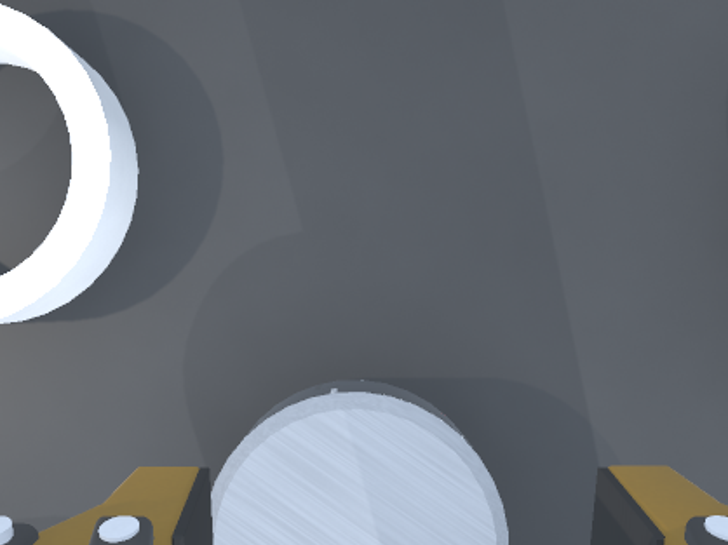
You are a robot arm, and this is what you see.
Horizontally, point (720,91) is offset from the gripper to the right.
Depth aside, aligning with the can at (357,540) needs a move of 4 millimeters left and 48 millimeters down.
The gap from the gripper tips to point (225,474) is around 92 millimeters.
